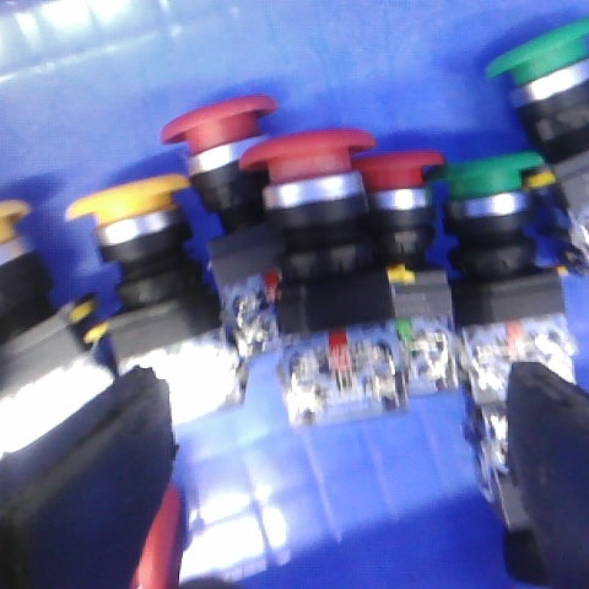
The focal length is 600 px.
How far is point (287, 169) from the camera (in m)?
0.169
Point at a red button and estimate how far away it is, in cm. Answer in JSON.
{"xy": [227, 122], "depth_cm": 18.1}
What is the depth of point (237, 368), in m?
0.190
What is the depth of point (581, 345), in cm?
22.2
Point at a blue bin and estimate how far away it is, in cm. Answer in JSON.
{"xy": [60, 91], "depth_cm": 20.2}
